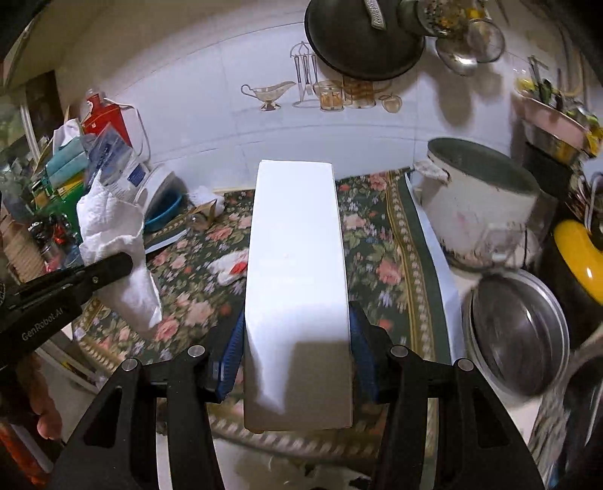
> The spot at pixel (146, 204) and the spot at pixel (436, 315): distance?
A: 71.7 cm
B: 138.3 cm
A: 71.7 cm
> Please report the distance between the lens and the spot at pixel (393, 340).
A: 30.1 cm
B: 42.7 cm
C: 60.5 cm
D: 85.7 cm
A: 30.1 cm
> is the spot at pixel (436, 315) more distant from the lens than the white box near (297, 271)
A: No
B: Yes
B: Yes
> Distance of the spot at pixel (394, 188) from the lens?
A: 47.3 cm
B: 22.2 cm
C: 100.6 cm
A: 47.3 cm
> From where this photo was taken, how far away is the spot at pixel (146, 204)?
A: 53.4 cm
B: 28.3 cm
A: 53.4 cm
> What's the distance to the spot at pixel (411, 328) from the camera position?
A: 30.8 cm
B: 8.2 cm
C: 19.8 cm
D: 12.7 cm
A: 30.8 cm
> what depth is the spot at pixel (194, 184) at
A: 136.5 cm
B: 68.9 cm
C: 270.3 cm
B: 68.9 cm
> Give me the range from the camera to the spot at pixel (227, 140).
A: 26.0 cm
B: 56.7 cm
B: 56.7 cm
